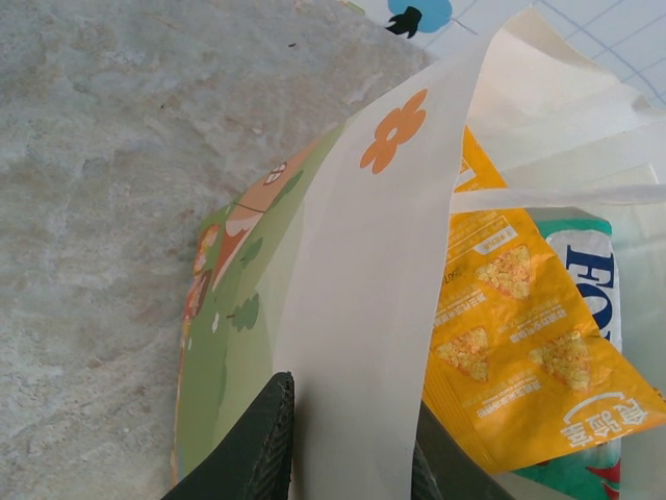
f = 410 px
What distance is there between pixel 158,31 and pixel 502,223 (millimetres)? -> 343 mm
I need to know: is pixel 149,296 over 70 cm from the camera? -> nope
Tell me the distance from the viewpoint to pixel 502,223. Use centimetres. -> 15.4 cm
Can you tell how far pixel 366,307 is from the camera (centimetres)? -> 8.3 cm
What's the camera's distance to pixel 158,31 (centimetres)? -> 35.2 cm
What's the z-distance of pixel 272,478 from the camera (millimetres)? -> 69 mm
